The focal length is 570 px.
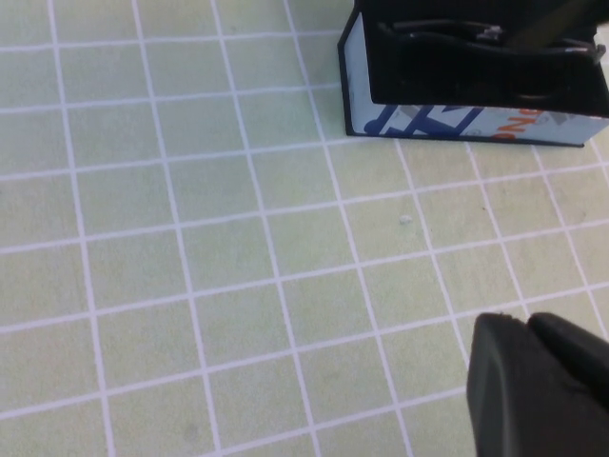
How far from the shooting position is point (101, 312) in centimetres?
28.9

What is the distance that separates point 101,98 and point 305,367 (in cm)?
19.1

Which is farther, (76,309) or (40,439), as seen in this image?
(76,309)

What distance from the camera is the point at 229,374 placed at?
0.290m

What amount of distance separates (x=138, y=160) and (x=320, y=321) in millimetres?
135

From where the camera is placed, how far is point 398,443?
294mm

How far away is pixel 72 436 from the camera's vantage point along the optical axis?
0.267 meters

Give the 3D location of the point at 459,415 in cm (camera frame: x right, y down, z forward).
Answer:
(8.3, 9.4, 30.5)

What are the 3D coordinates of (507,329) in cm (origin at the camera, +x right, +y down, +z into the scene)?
(3.6, 1.6, 10.2)

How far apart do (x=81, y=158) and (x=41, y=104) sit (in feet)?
0.131

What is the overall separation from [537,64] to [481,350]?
306mm

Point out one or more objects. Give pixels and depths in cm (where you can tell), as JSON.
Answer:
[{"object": "case", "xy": [477, 122], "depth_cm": 35.4}, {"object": "glasses", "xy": [444, 36]}]

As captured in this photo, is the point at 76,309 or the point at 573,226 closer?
the point at 76,309

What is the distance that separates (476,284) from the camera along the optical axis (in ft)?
1.100

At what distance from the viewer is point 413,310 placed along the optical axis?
322 mm

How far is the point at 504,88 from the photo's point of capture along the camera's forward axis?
1.133ft

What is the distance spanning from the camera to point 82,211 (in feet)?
1.002
